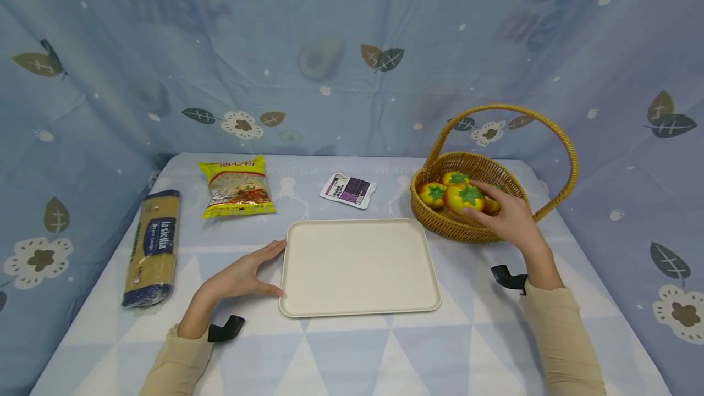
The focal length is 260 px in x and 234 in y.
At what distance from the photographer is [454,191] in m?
0.483

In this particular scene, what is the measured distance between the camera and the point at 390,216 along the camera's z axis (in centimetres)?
61.8

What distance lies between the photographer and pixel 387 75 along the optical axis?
0.537 metres

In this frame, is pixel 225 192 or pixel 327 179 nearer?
pixel 225 192

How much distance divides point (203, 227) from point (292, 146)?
1.007 feet

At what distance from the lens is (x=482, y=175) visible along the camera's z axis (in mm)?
676

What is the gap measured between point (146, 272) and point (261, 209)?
23.6 centimetres

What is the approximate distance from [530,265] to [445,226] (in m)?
0.173

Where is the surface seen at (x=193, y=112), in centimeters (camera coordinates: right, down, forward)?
(-37.2, -22.0, 59.9)

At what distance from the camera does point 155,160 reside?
681 millimetres

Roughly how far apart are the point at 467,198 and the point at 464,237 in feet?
0.434

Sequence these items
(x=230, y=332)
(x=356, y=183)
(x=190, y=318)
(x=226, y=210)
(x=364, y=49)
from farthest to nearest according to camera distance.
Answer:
(x=356, y=183), (x=226, y=210), (x=364, y=49), (x=230, y=332), (x=190, y=318)

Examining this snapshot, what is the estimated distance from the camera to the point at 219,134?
0.664 metres

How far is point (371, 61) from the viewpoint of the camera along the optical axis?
505 mm

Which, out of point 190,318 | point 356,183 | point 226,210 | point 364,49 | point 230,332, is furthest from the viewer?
point 356,183

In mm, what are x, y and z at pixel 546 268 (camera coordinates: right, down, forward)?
(289, 117, 392)

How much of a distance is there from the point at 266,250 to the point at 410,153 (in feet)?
1.564

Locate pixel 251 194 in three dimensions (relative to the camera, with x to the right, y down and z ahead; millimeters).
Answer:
(-231, -10, 580)

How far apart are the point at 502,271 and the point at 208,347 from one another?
50.0 centimetres

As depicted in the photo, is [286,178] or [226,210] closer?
[226,210]

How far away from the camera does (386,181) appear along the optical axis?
685 mm

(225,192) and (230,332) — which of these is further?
(225,192)

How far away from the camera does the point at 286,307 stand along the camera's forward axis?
475mm
